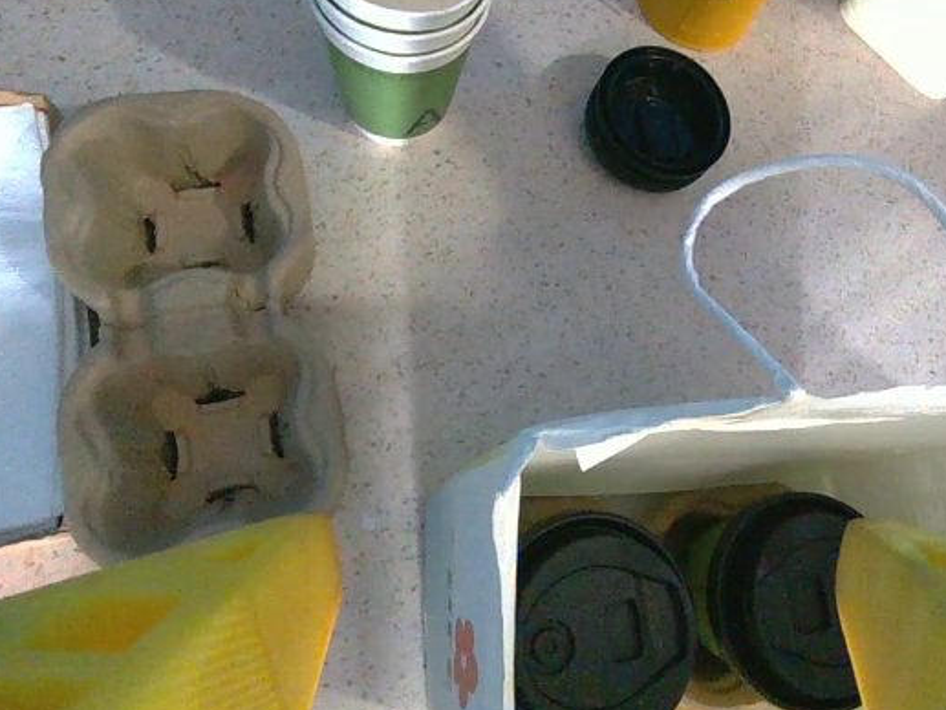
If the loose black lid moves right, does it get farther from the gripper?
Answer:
Yes
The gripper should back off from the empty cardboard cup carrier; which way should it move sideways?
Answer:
right
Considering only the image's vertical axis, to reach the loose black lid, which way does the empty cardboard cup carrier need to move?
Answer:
up
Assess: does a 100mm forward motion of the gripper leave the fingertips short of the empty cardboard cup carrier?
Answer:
Yes
